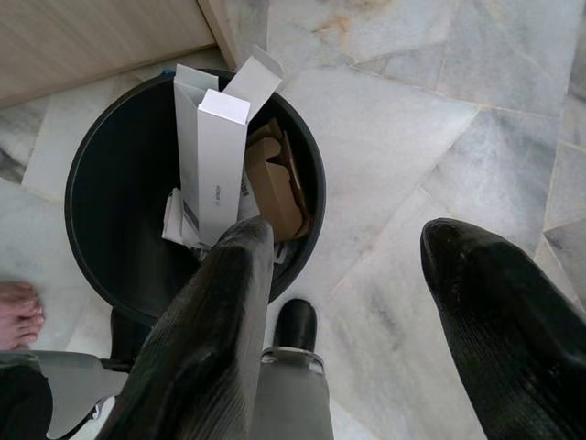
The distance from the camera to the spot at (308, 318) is 62.4 centimeters.
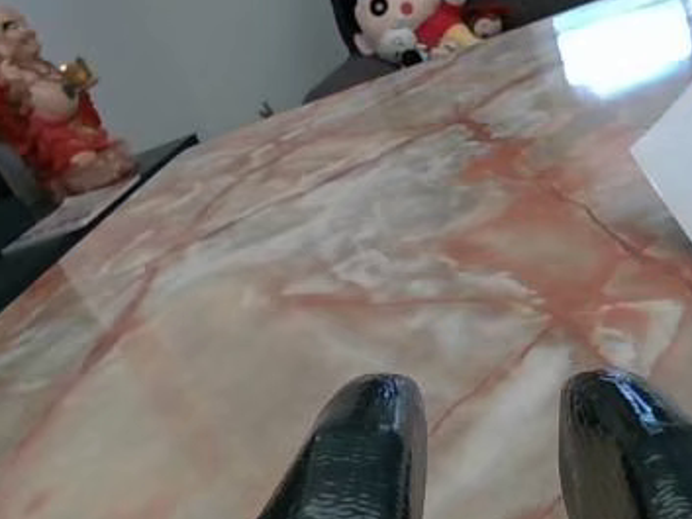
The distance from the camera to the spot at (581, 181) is 39.5 centimeters.
